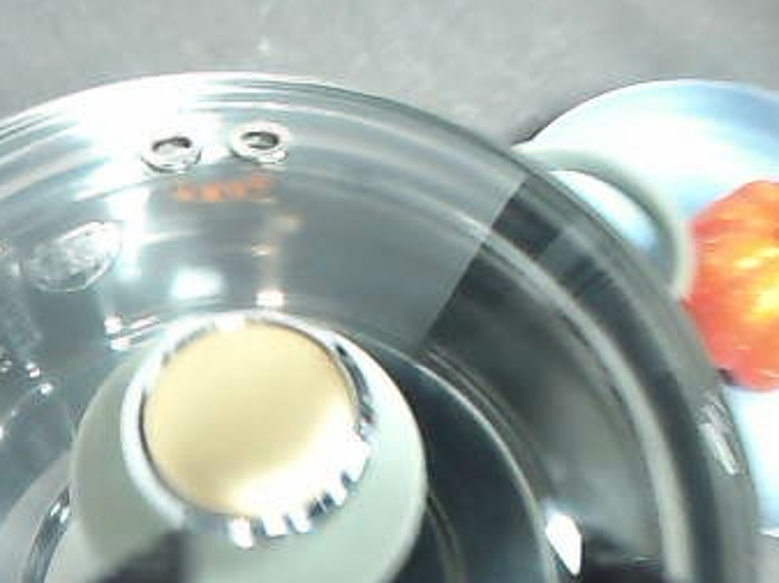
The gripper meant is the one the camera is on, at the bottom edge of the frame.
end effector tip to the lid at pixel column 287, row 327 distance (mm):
71
